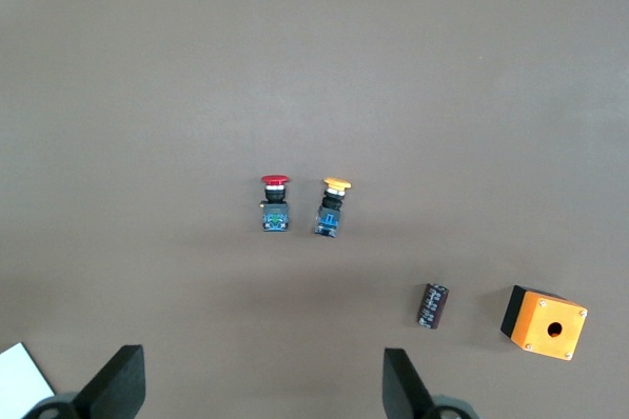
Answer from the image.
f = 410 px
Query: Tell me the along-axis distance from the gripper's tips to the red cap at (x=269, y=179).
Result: 41.9 centimetres along the approach axis.
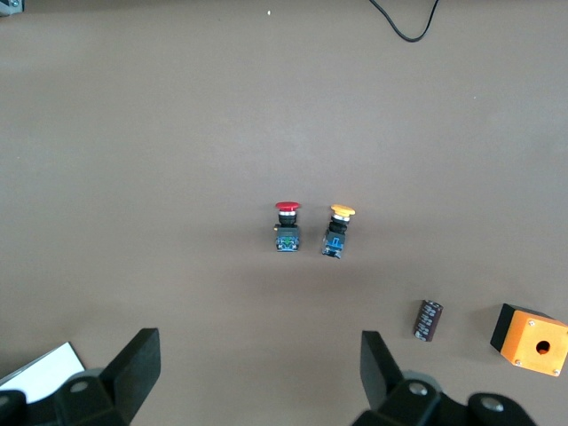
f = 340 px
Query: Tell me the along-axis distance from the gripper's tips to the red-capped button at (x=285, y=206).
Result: 38.9 centimetres along the approach axis.
